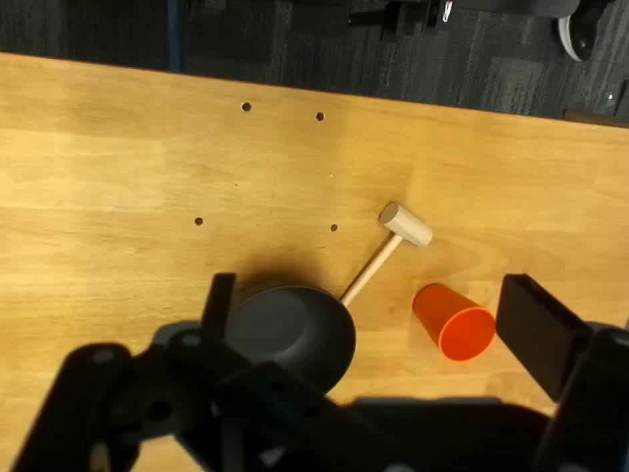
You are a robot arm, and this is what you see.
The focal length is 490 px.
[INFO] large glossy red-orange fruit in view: no
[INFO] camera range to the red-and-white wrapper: not in frame
